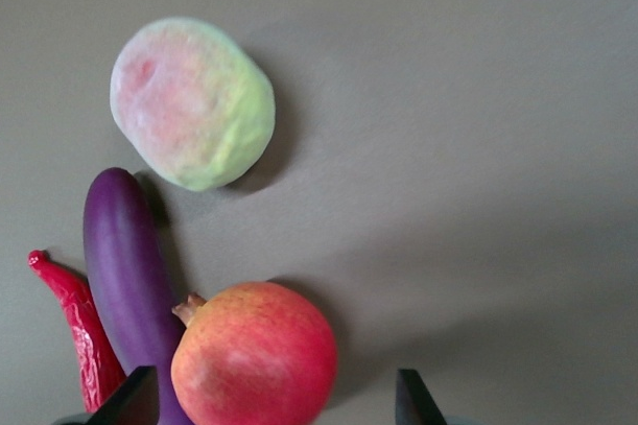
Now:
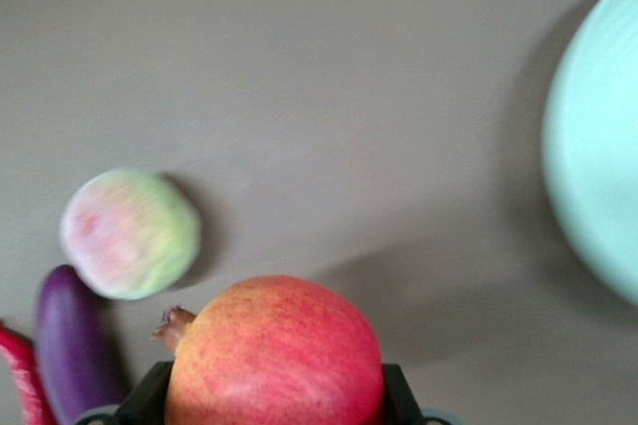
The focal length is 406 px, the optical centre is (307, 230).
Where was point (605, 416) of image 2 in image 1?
out of view
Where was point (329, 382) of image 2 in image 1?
moved
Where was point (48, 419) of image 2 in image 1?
[106, 361]
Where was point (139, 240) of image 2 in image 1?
[206, 87]
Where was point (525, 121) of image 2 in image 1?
out of view
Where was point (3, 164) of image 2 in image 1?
[43, 69]
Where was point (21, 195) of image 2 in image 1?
[64, 103]
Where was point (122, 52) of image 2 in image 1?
out of view
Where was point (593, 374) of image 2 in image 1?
out of view
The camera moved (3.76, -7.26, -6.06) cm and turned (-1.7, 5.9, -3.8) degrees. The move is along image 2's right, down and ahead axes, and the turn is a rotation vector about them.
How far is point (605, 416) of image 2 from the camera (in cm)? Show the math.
Same point in image 1: out of view, so can't triangulate
Depth by eye ≈ 26.4 cm
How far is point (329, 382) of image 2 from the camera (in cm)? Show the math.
Same point in image 1: it moved, so can't triangulate
Depth by eye ≈ 12.1 cm
